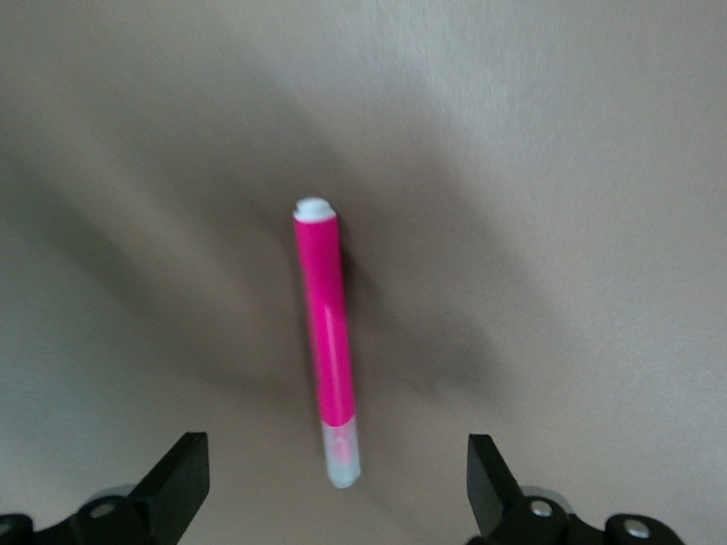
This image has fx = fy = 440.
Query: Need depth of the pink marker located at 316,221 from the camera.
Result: 16 cm
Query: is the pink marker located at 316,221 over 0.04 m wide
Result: no
